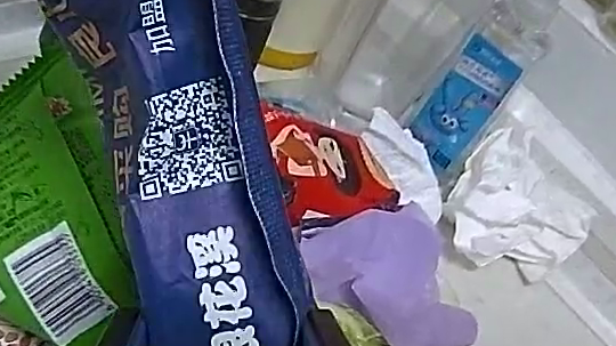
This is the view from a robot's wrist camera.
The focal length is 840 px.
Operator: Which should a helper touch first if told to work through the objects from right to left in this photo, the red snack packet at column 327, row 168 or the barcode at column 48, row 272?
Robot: The red snack packet
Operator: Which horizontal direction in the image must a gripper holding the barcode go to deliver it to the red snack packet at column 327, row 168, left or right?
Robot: Right
